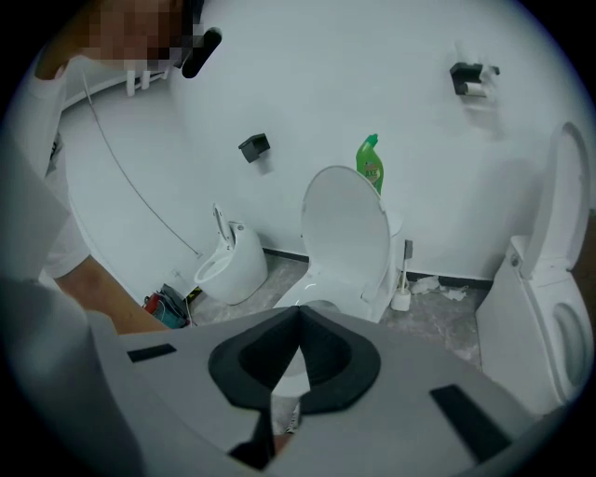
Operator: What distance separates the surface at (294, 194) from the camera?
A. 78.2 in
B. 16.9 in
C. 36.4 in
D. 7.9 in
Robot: C. 36.4 in
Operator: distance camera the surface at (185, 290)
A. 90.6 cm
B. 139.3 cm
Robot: B. 139.3 cm
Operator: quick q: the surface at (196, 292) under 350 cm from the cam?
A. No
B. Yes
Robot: B. Yes
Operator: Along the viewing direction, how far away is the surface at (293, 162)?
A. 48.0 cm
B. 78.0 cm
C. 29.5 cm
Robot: B. 78.0 cm
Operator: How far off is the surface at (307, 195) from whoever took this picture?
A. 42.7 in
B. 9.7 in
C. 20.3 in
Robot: C. 20.3 in
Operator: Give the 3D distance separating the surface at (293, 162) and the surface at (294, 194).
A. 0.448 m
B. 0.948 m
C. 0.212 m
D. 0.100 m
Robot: C. 0.212 m
